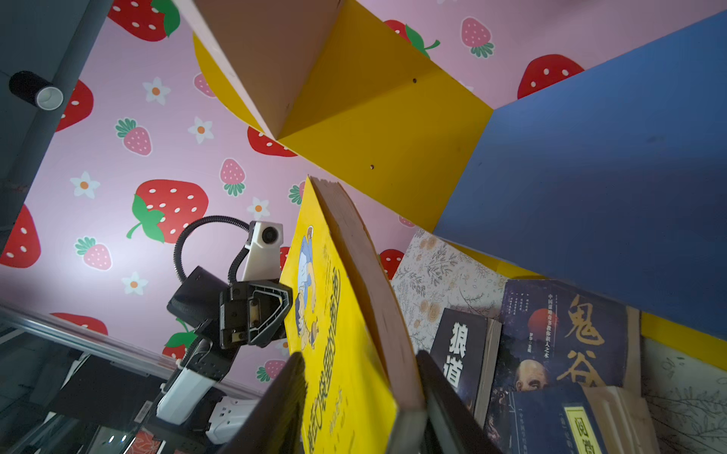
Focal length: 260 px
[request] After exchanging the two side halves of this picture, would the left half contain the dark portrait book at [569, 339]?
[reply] Yes.
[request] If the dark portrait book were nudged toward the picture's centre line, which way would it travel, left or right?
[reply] Left.
